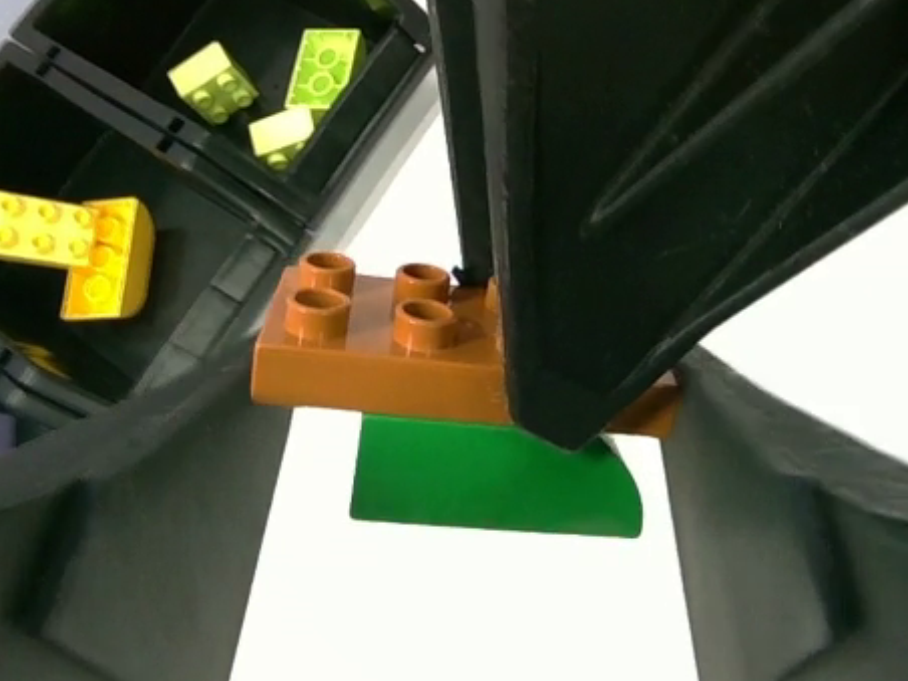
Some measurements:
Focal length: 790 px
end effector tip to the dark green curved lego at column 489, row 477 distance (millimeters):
35
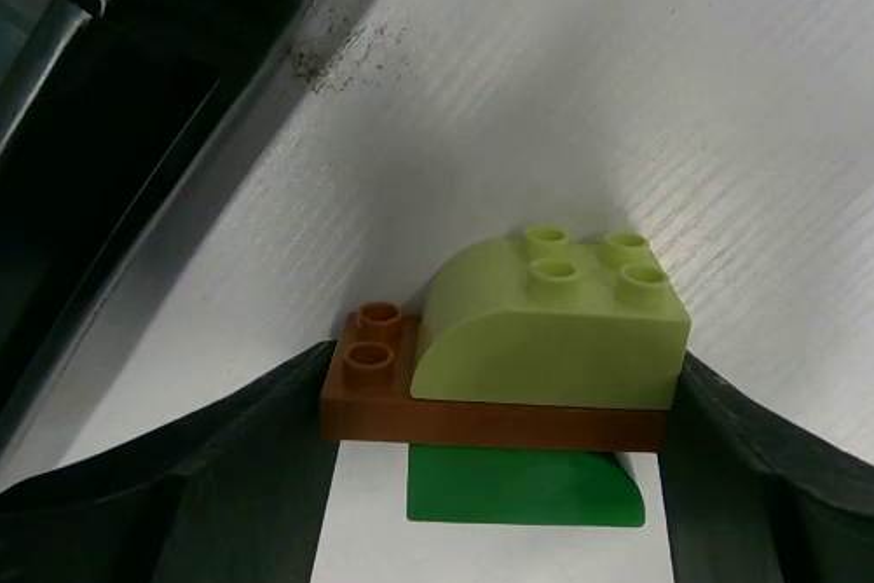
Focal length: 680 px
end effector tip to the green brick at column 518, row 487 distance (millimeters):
31
